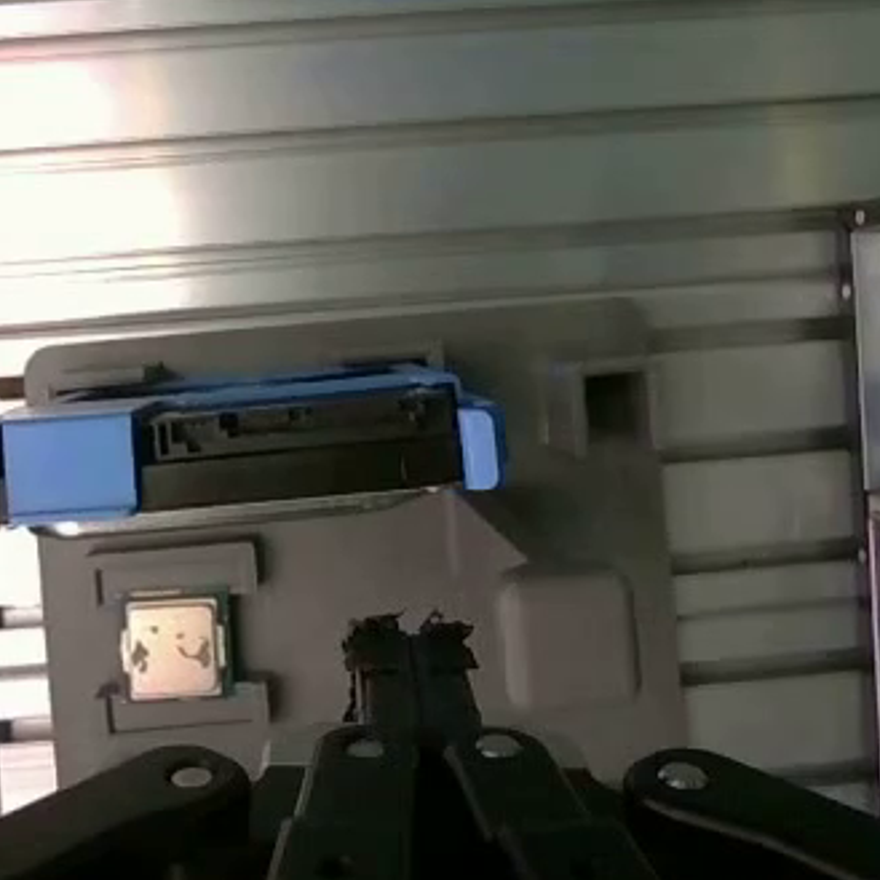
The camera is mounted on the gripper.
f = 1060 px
### Could you tell me the width of the small chip in centimetres? Round it.
3

